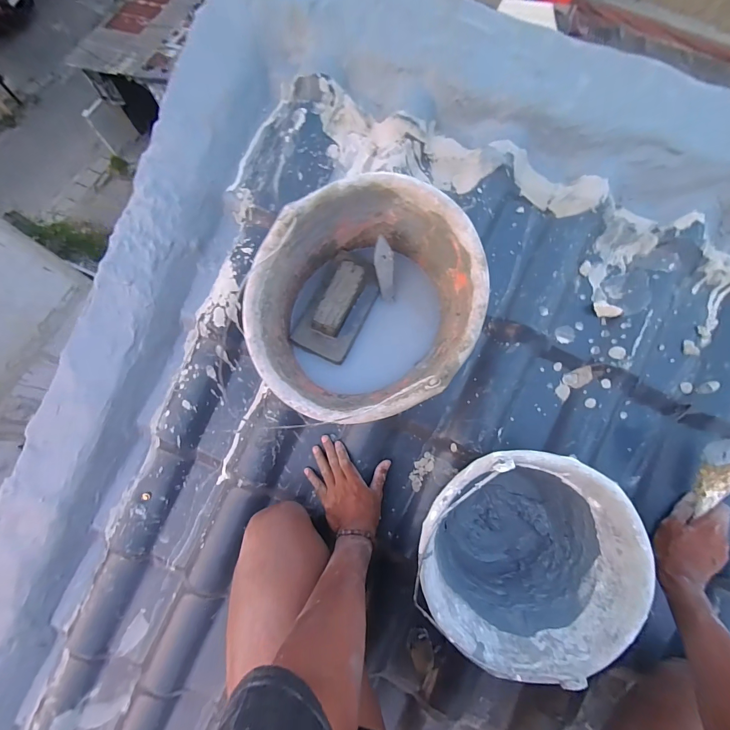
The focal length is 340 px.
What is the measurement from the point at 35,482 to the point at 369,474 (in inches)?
22.51

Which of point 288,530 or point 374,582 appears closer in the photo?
point 288,530

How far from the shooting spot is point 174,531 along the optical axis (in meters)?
0.638

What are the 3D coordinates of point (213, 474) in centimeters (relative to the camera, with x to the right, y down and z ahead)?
(-28.3, 20.6, 63.8)

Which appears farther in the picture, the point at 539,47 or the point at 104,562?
the point at 104,562

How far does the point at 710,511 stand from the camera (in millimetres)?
491

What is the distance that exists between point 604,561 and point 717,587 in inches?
10.94

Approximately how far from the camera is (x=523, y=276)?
1.866 feet

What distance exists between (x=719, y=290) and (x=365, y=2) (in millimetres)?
722

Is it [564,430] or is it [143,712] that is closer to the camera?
[564,430]

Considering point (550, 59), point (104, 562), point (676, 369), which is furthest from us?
point (104, 562)

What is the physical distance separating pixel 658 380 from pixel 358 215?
545 millimetres

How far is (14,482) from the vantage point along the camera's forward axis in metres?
0.582

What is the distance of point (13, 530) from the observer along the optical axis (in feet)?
1.912

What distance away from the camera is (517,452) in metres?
0.413

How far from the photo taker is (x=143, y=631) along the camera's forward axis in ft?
2.127

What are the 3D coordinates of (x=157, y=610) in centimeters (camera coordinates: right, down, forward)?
(-39.7, 46.9, 65.1)

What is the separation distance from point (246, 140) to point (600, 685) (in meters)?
1.121

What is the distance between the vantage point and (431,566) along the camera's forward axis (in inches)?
16.74

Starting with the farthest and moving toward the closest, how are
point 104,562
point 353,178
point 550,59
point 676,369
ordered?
1. point 104,562
2. point 676,369
3. point 550,59
4. point 353,178

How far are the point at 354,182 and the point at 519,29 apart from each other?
394 mm

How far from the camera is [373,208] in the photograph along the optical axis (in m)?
0.432

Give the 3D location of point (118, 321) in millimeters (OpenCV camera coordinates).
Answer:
(-412, -73, 568)
